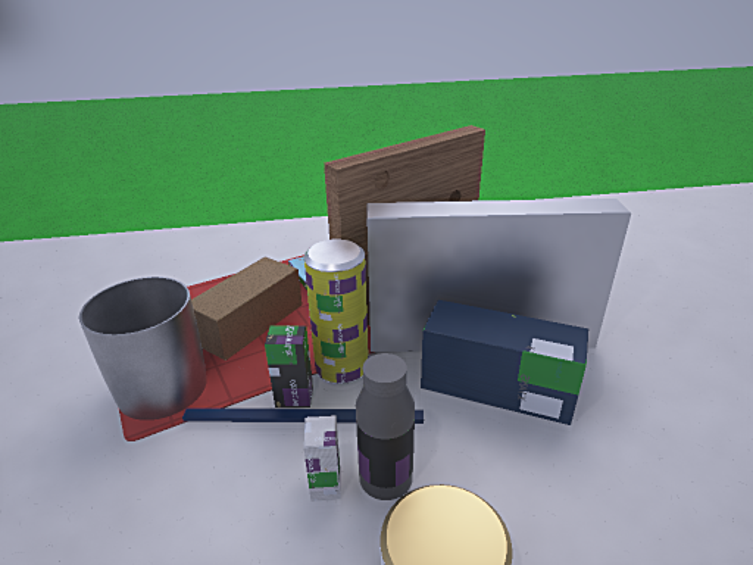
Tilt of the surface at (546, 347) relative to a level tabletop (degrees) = 1
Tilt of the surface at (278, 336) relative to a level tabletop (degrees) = 1
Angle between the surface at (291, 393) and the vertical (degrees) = 0
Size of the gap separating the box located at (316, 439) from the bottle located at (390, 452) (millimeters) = 15
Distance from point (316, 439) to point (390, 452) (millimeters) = 53
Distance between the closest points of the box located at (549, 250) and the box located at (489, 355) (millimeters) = 5
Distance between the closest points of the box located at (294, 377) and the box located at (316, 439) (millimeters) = 69
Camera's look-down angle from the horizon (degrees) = 32
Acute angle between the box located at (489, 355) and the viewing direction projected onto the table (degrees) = 69
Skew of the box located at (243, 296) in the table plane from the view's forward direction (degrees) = 35
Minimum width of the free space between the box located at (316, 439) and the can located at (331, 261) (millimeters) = 93
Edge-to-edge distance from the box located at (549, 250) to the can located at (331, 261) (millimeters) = 11
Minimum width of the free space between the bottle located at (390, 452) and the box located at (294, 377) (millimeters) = 81
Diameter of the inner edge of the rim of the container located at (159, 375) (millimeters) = 86
